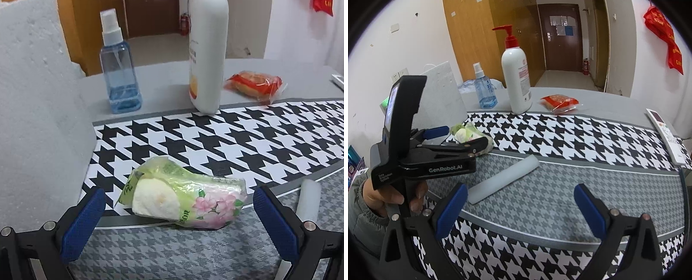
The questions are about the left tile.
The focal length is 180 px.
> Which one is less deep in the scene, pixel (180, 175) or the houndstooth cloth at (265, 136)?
Pixel (180, 175) sits closer.
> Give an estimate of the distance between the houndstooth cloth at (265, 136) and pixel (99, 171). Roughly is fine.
About 18 centimeters, straight-line.
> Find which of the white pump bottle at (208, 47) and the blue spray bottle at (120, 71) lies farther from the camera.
That would be the blue spray bottle.
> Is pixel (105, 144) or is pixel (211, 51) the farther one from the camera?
The more distant is pixel (105, 144).
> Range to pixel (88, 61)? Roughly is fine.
Somewhere near 114 centimeters.
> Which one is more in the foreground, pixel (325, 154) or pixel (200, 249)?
I'd say pixel (200, 249).
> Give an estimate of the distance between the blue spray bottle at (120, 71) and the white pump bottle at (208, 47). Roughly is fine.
roughly 10 centimeters
